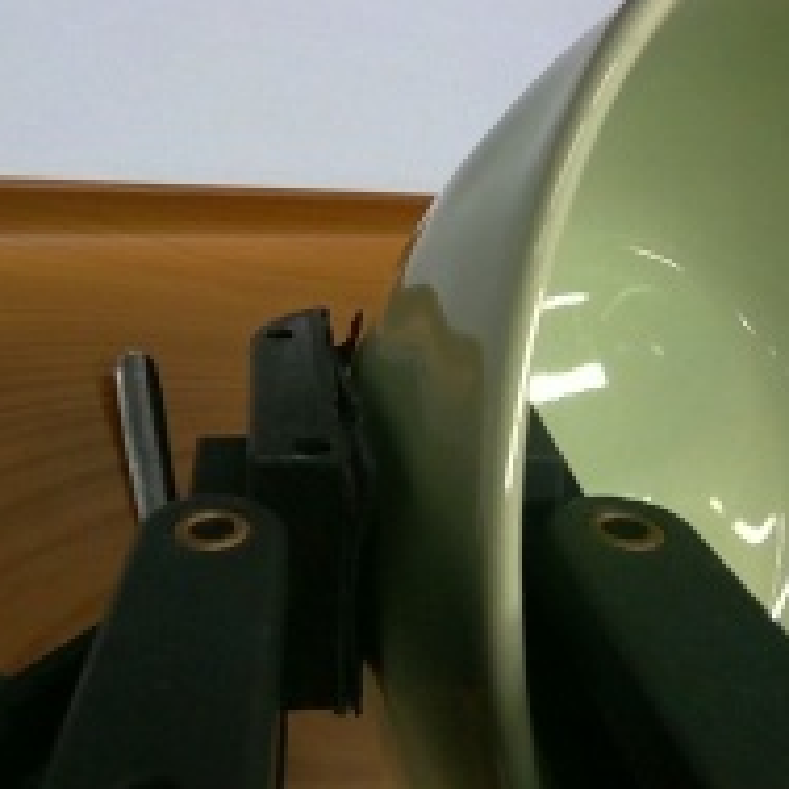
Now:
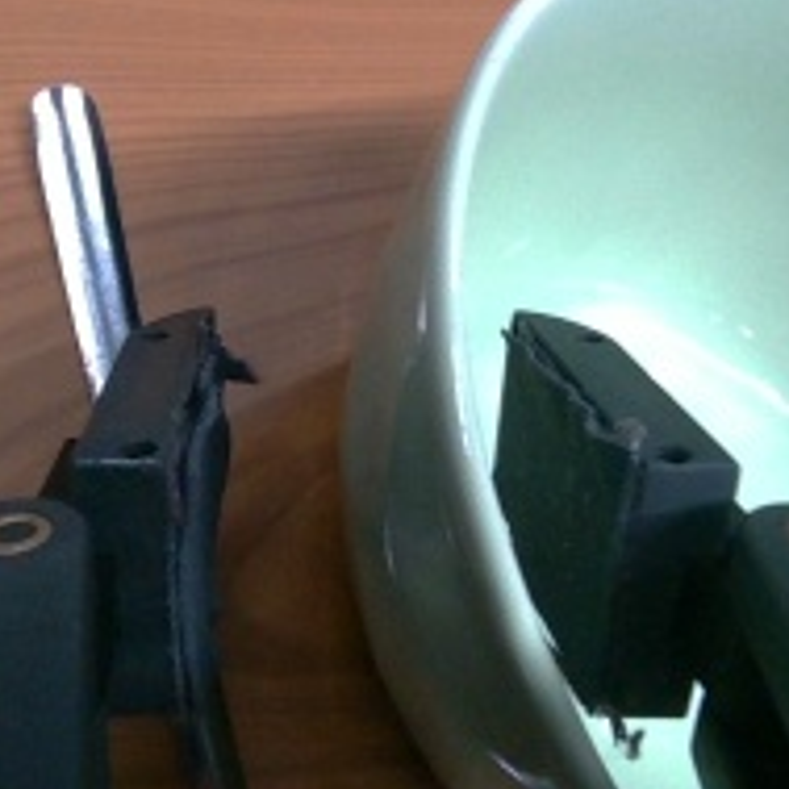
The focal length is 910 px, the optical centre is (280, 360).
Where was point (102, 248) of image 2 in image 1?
[156, 463]
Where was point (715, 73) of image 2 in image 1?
hidden
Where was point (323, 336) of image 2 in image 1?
hidden
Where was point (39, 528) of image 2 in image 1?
on the gripper
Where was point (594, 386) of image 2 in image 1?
moved
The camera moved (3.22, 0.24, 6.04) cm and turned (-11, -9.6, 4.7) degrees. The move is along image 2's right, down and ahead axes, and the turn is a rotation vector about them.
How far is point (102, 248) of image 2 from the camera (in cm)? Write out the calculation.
Match in image 1: (156, 463)
Lens distortion: small
Without the rotation = (156, 463) rotated by (11, 9.6, -4.7) degrees = (311, 291)
Parallax in x = 311 - 102 = 209 px
Pixels from centre = 311 - 280 = 31 px
Depth = (focal length * move right - pixels from centre * move ahead) / parallax = (910 * 3.22 - 31 * 6.04) / 209 = (2930.2 - 187.24) / 209 = 2742.96 / 209 = 13.1 cm
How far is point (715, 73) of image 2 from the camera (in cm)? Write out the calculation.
Match in image 1: hidden, so can't triangulate
Depth by eye: about 11.0 cm
